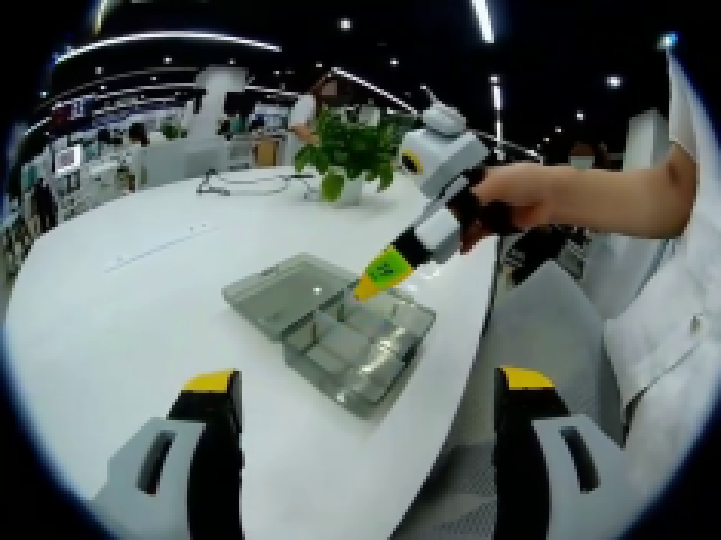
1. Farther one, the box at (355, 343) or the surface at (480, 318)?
the surface at (480, 318)
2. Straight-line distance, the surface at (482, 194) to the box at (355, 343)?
0.222 m
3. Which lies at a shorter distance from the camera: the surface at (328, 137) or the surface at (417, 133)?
the surface at (417, 133)
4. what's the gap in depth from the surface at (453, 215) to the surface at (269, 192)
0.570 m
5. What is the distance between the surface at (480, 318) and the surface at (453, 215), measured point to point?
0.277 m
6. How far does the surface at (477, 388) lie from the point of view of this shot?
0.260 m
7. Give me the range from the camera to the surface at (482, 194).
0.176 m
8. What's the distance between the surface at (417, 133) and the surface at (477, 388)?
0.310 m
